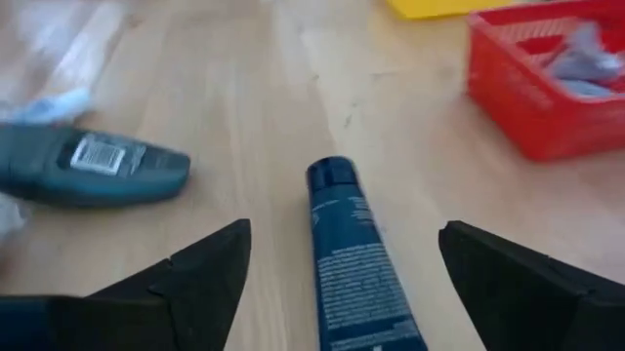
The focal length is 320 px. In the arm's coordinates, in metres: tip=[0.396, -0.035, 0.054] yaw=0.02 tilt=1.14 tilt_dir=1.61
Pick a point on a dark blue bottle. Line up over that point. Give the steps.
Dark blue bottle: at (367, 323)
Spot straight below the gripper: (341, 284)
Error right in the picture: about 0.011 m
Error up in the picture: about -0.016 m
Picture right, in the arm's axes = (cos(yaw), sin(yaw)) = (cos(0.02), sin(0.02)) = (1.000, 0.020)
Picture up, in the arm's axes = (-sin(yaw), cos(yaw)) = (-0.020, 1.000)
Move = error right * picture right + error up * picture up = 0.011 * (1.000, 0.020) + (-0.016) * (-0.020, 1.000) = (0.011, -0.016) m
Goal = tip + move = (0.396, -0.035) + (0.011, -0.016) = (0.407, -0.051) m
Distance to move = sqrt(0.011^2 + (-0.016)^2) = 0.019 m
Lined up before the move (within 0.02 m)? 0.019 < 0.02, so yes
